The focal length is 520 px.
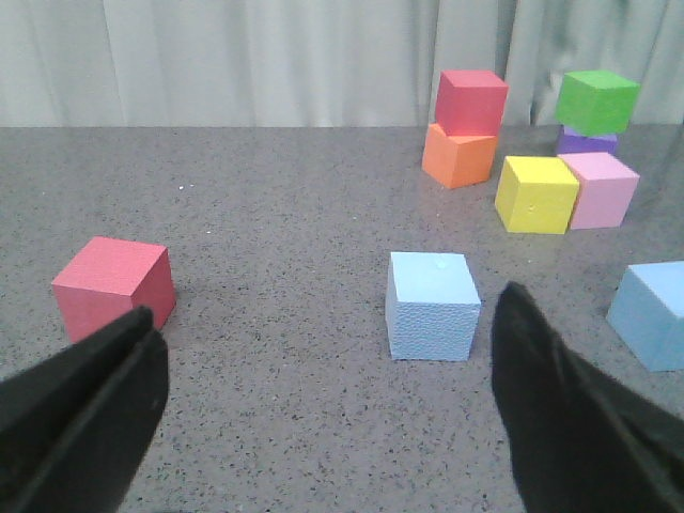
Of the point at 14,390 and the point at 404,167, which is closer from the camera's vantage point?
the point at 14,390

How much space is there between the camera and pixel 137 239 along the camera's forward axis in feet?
1.714

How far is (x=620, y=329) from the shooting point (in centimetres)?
42.9

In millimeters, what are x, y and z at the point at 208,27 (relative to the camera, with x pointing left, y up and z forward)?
(174, 267, 686)

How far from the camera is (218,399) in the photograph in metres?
0.368

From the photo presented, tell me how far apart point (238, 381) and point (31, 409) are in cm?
32.9

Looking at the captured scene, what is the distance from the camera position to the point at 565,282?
49.0 centimetres

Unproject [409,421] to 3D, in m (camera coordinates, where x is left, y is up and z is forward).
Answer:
(-0.046, -0.128, 0.358)

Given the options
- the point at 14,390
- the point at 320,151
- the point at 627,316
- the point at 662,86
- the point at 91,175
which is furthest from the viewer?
the point at 662,86

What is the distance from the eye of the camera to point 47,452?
0.069 meters

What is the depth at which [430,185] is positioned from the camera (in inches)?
25.15

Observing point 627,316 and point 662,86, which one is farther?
point 662,86

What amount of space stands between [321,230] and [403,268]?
0.538 ft

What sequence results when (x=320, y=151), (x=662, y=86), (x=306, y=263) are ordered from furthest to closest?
1. (x=662, y=86)
2. (x=320, y=151)
3. (x=306, y=263)

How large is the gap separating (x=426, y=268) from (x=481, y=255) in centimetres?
13.6

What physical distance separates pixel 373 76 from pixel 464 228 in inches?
11.72

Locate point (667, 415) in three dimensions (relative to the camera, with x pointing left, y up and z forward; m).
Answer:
(-0.044, -0.025, 0.071)

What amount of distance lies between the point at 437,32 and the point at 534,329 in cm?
68.7

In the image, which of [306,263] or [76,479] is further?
[306,263]

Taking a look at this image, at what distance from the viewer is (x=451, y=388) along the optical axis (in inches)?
15.10

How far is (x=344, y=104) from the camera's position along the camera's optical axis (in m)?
0.764

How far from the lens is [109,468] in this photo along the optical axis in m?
0.082
